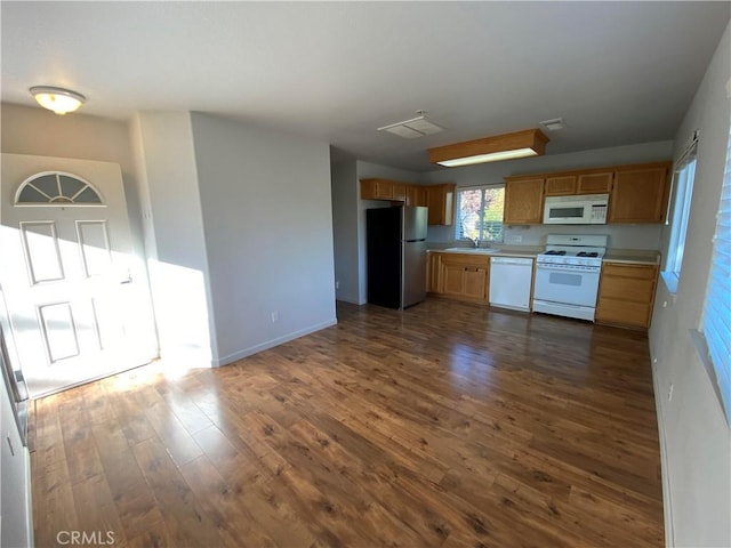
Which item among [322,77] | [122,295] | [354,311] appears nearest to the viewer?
[322,77]

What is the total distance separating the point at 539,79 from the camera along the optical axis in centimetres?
208

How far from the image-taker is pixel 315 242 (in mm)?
3887

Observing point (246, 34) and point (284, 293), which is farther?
point (284, 293)

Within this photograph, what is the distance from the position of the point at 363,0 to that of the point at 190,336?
3.08 m

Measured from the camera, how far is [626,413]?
224 cm

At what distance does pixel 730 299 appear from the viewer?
1024mm

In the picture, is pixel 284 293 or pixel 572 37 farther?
pixel 284 293

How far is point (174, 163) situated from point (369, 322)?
9.73ft

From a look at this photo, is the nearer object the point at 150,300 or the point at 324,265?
the point at 150,300

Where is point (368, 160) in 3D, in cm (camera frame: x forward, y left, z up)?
(489, -5, 186)

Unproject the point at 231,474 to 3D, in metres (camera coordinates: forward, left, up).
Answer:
(1.76, 0.79, -1.18)

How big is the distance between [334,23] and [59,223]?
2.83 m

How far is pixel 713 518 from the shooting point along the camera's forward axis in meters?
0.91

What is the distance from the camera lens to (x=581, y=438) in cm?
199

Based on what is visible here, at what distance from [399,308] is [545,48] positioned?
3731 millimetres

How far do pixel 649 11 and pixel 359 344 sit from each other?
3322mm

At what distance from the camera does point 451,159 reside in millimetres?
3896

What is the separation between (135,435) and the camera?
2.09 meters

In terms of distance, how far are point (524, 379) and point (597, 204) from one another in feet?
9.70

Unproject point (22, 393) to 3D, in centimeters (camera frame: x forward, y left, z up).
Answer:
(243, 280, -97)

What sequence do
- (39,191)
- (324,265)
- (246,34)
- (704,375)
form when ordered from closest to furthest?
(704,375) → (246,34) → (39,191) → (324,265)

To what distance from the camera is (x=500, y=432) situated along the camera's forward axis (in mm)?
2072
